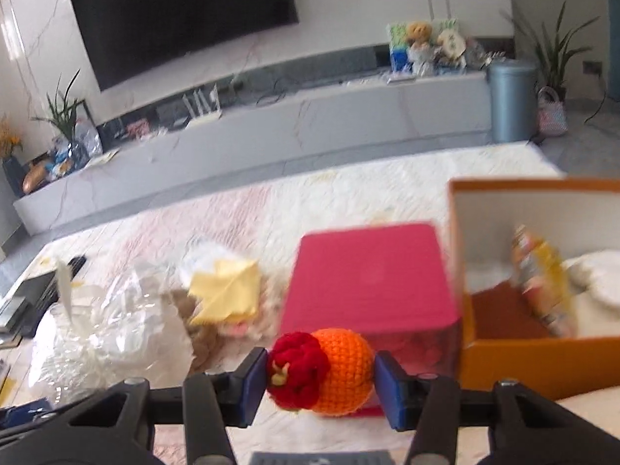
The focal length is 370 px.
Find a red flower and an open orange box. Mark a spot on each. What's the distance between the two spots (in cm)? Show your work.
Red flower: pixel (323, 372), depth ≈ 13.0 cm
Open orange box: pixel (574, 352), depth ≈ 19.2 cm
Difference in the image plane ≈ 15.9 cm
Depth difference = 19.2 - 13.0 = 6.2 cm
Total distance = √(difference in the image plane² + depth difference²) = √(15.9² + 6.2²) = 17.1 cm
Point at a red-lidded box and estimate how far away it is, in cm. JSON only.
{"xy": [368, 274], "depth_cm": 27.6}
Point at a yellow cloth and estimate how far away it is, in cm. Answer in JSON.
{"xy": [229, 288], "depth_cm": 40.3}
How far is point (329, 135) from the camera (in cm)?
184.2
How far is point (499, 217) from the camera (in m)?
0.376
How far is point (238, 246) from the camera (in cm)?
57.3
